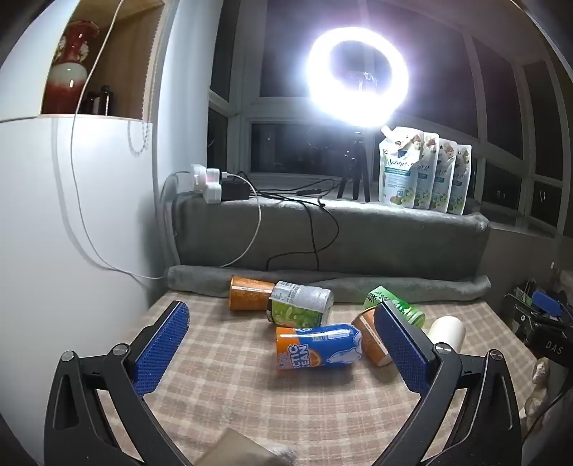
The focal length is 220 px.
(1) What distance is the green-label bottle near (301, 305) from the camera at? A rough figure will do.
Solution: 333 millimetres
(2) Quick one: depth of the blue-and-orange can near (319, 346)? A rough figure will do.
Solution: 268 millimetres
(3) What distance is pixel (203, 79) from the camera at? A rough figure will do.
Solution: 568 millimetres
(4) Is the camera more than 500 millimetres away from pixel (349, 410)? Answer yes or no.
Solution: no
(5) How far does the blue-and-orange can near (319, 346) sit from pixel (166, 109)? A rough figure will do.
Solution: 601 millimetres
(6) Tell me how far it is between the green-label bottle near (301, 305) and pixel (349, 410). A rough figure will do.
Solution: 179 millimetres
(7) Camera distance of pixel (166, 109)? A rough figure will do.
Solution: 429 millimetres
